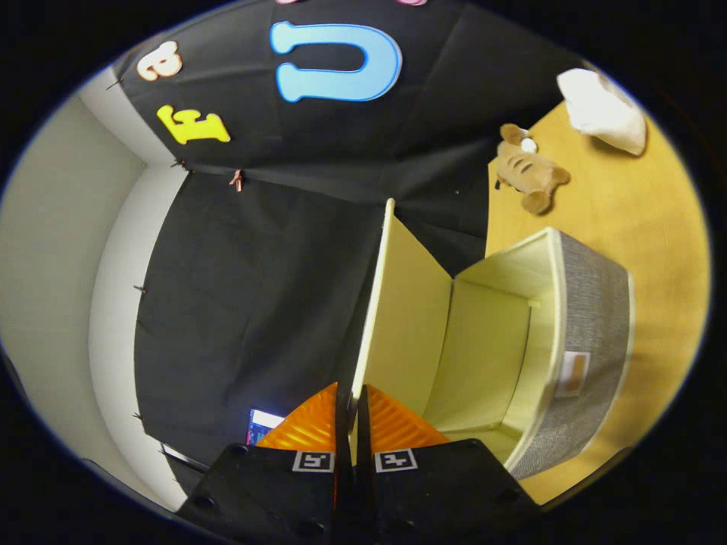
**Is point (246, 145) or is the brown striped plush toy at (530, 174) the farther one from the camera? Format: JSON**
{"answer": "point (246, 145)"}

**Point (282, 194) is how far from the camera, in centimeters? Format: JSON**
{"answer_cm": 101.0}

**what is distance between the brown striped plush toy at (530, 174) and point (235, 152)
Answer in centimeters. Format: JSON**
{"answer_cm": 108.9}

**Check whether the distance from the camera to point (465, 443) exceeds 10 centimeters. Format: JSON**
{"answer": false}

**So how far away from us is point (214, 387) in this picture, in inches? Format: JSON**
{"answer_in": 31.5}

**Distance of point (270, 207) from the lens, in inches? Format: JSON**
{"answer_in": 39.2}

